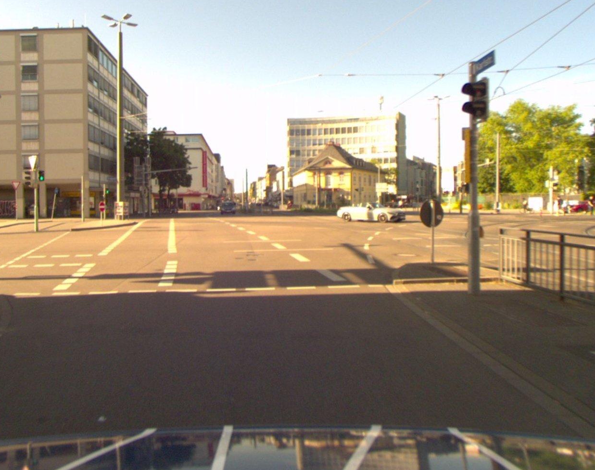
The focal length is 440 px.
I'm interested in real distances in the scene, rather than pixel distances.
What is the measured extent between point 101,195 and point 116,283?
41281mm

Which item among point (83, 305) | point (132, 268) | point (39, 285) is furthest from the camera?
point (132, 268)

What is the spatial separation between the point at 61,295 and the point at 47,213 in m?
40.3

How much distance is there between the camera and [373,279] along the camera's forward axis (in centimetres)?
935

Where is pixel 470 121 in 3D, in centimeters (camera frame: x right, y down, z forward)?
(238, -163, 663)

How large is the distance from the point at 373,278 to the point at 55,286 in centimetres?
667

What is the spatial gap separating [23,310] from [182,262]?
5.25 meters

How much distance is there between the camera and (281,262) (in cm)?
1163

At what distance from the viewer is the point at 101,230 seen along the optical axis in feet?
72.4

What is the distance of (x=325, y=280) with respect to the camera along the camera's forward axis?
916 cm

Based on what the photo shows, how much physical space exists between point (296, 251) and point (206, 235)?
6802 millimetres

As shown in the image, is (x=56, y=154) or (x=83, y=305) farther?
(x=56, y=154)

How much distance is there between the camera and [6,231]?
2156cm

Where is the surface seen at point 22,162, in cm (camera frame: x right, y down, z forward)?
(-2845, -740, 4086)

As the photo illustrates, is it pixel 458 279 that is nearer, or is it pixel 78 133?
pixel 458 279

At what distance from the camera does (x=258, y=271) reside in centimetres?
1034

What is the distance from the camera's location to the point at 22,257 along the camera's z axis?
1268 centimetres

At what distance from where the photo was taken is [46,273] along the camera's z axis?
393 inches

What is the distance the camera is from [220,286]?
8.55m

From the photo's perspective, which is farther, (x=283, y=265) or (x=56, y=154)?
(x=56, y=154)

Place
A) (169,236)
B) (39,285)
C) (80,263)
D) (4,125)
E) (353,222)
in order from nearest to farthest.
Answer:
1. (39,285)
2. (80,263)
3. (169,236)
4. (353,222)
5. (4,125)

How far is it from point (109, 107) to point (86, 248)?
130ft

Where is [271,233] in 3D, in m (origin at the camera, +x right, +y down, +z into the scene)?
(-1.35, -0.09, 19.90)
